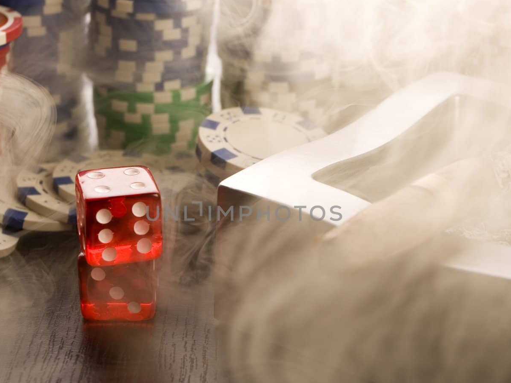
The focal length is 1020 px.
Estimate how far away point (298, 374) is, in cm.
25.7
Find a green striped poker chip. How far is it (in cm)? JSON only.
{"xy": [156, 95], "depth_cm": 34.0}
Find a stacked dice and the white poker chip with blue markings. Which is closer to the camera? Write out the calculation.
Stacked dice: pixel (118, 243), depth ≈ 26.0 cm
White poker chip with blue markings: pixel (250, 137), depth ≈ 31.6 cm
Depths: 26.0 < 31.6
Closer to the camera: stacked dice
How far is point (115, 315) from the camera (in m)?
0.270
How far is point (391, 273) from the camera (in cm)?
23.7
